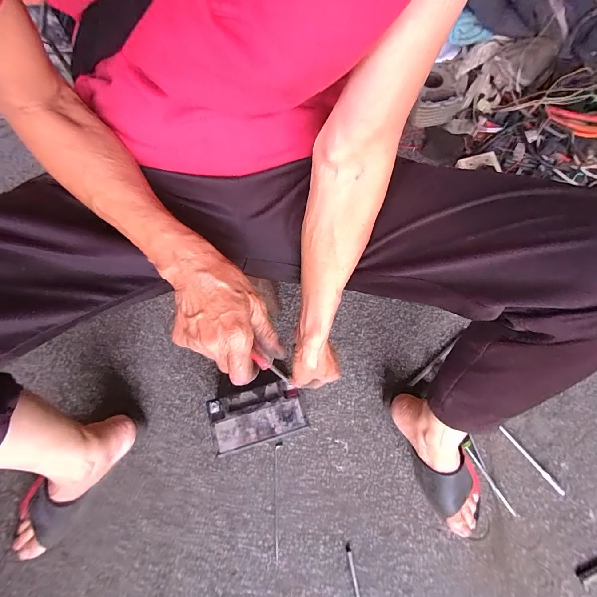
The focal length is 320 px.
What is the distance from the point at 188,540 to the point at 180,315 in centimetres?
42.8

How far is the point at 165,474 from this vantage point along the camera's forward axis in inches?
21.17

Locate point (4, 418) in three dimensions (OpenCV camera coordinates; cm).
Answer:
(-26.7, 10.9, 29.2)

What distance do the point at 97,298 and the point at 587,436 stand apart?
81.3cm

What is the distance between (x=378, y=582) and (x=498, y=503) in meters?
0.24

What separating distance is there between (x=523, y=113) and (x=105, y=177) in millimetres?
915

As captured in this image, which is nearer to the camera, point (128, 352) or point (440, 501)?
point (440, 501)

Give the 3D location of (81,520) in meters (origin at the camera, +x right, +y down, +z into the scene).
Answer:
(-0.345, 0.352, 0.510)

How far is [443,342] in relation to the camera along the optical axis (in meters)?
0.64

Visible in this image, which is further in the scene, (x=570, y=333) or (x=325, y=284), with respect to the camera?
(x=325, y=284)

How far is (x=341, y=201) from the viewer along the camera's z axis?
0.30m

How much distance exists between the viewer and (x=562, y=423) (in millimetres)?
592

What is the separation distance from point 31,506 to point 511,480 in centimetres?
75.7

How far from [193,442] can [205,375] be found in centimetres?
11.5

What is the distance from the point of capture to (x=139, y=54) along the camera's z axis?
0.826 ft

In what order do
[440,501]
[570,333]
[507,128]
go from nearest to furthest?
[570,333] → [440,501] → [507,128]

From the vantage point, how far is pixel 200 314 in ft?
0.94

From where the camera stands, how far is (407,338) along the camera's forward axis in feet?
2.10

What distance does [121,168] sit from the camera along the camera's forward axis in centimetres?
28.8

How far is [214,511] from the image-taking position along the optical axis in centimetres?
52.3

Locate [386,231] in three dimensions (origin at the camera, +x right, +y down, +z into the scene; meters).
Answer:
(0.088, -0.067, 0.322)

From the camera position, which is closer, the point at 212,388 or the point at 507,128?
the point at 212,388

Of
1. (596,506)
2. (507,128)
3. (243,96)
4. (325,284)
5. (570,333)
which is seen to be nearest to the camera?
(570,333)
